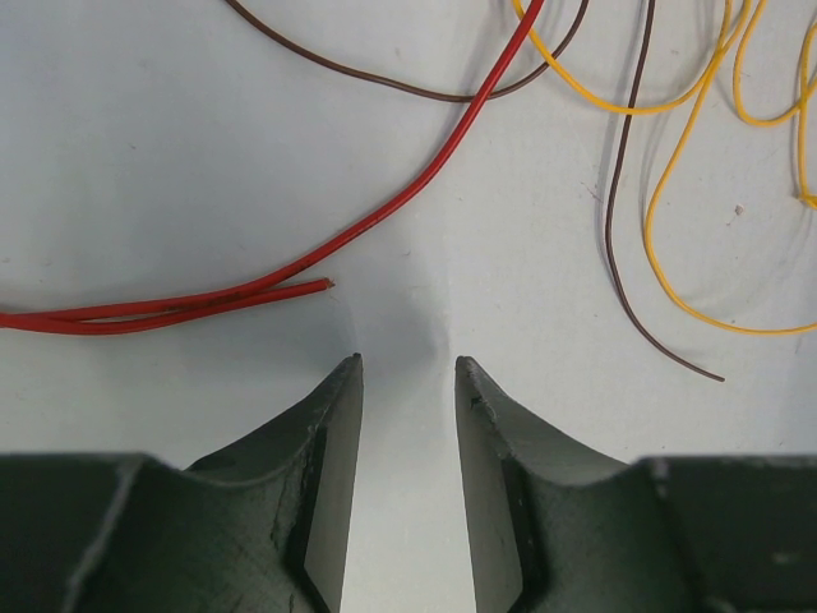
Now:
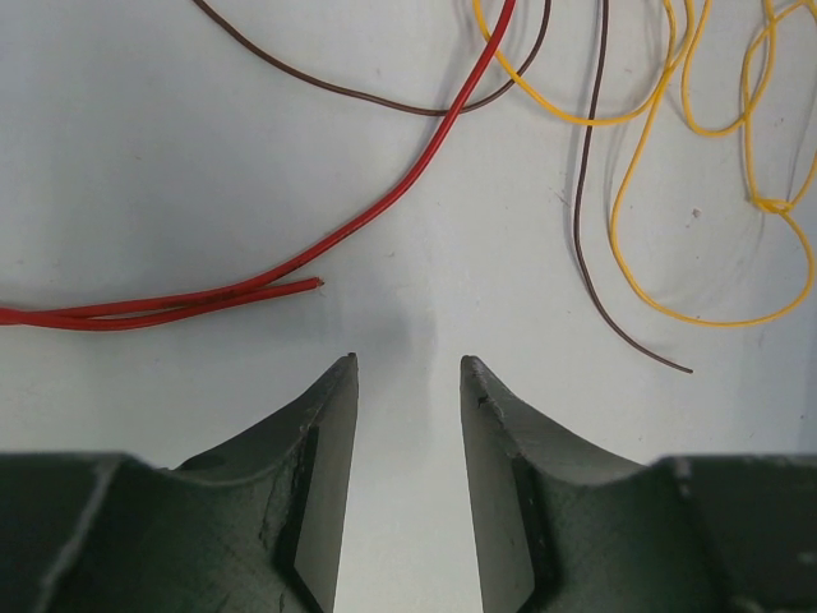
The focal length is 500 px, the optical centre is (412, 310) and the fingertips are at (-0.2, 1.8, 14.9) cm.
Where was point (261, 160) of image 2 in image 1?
[268, 150]
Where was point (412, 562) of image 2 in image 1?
[421, 570]
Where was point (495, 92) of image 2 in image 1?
[527, 76]
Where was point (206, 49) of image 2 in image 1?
[208, 26]
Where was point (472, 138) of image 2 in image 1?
[499, 127]
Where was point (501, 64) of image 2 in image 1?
[534, 45]
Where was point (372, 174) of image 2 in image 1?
[389, 166]
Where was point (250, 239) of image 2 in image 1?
[257, 237]
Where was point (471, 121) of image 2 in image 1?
[499, 108]
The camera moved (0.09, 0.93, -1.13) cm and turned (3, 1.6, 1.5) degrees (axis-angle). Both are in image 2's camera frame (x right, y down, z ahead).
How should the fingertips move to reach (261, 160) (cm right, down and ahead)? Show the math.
In image 1: (268, 150)
Lens distortion: small
Without the rotation = (268, 150) rotated by (-3, -1.6, -1.5) degrees = (251, 181)
Shift in y = 181 − 160 = 21 px
Pixels from centre = 181 − 310 = -129 px
Depth = (focal length × move down − pixels from centre × move ahead) / shift = (500 × 0.93 − (-129) × (-1.13)) / 21 = (465 − 145.77) / 21 = 319.23 / 21 = 15.2 cm
Right of the camera = (x − centre x) × depth / focal length = (261 − 412) × 15.2 / 500 = -4.6 cm
Down from the camera = (y − centre y) × depth / focal length = (160 − 310) × 15.2 / 500 = -4.6 cm
From the fingertips = (right, down, depth) − fingertips = (-4.6, -4.6, 15.2) − (-0.2, 1.8, 14.9) = (-4.4, -6.4, 0.3) cm
Would the fingertips close on that exact spot? no
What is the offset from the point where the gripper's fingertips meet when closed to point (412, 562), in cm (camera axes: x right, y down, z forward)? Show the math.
In image 1: (421, 570)
Lens distortion: small
Without the rotation = (421, 570) rotated by (-3, -1.6, -1.5) degrees = (414, 604)
Shift in y = 604 − 562 = 42 px
Pixels from centre = 604 − 310 = 294 px
Depth = (focal length × move down − pixels from centre × move ahead) / shift = (500 × 0.93 − 294 × (-1.13)) / 42 = (465 − (-332.22)) / 42 = 797.22 / 42 = 19.0 cm
Right of the camera = (x − centre x) × depth / focal length = (412 − 412) × 19.0 / 500 = 0.0 cm
Down from the camera = (y − centre y) × depth / focal length = (562 − 310) × 19.0 / 500 = 9.6 cm
From the fingertips = (right, down, depth) − fingertips = (0.0, 9.6, 19.0) − (-0.2, 1.8, 14.9) = (0.2, 7.8, 4.1) cm
Would the fingertips close on that exact spot? no
